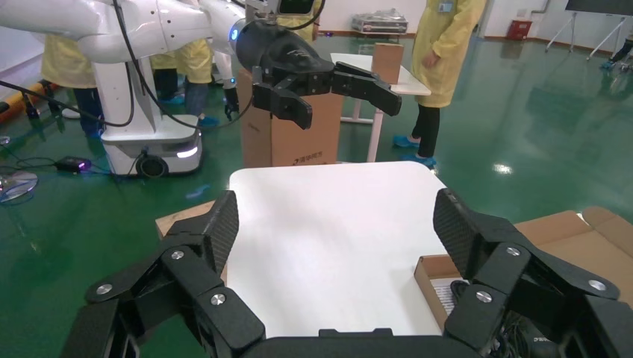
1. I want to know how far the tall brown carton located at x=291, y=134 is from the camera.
The range from the camera to the tall brown carton located at x=291, y=134 is 4.9 feet.
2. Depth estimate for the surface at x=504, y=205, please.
The z-distance from the camera to the surface at x=504, y=205 is 7.2 feet.
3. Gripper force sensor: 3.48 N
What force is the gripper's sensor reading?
The gripper's force sensor is reading 3.48 N.
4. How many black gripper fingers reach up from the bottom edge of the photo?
Two black gripper fingers reach up from the bottom edge.
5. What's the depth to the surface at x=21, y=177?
The surface at x=21, y=177 is at a depth of 7.0 feet.
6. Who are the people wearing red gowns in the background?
The gowns in the background are yellow, not red, and the photo doesn't show who the people are.
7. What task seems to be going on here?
Setting up or testing robots
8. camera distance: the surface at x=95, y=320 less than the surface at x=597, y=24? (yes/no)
Yes.
